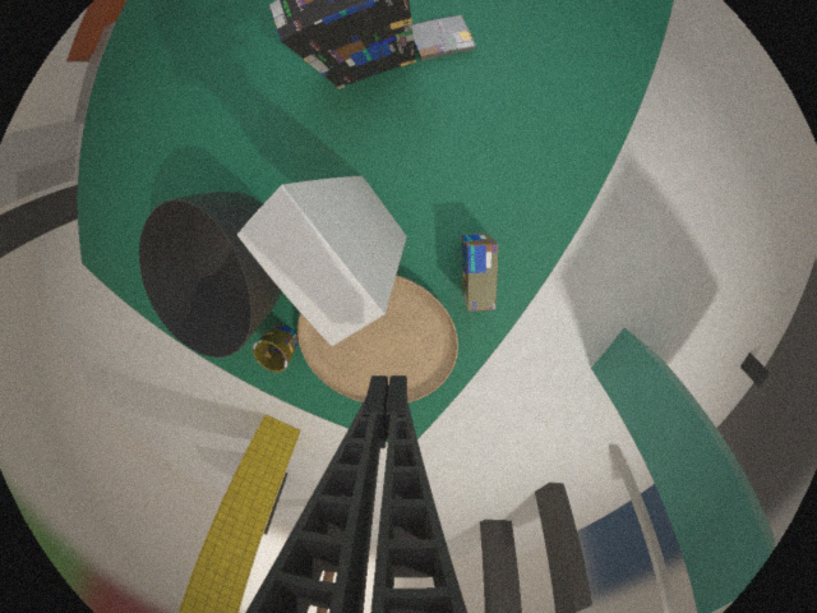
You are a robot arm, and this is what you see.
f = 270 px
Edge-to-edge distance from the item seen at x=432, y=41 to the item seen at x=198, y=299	8.9 inches
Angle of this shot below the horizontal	62 degrees
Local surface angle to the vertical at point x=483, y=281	90 degrees
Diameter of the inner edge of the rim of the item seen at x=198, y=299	6.9 inches
